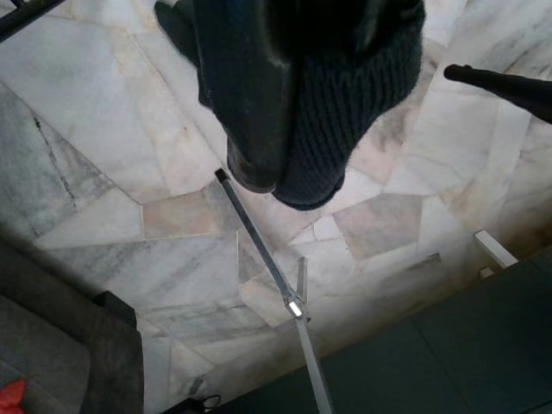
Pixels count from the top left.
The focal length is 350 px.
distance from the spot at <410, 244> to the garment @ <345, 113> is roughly 1129mm
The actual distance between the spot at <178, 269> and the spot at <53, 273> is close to 309mm.
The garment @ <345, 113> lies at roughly 55mm from the camera.
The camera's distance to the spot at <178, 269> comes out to 1008mm.
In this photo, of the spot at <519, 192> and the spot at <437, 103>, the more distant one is the spot at <519, 192>.
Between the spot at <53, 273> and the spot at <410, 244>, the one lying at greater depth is the spot at <410, 244>.
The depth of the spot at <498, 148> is 1169mm.
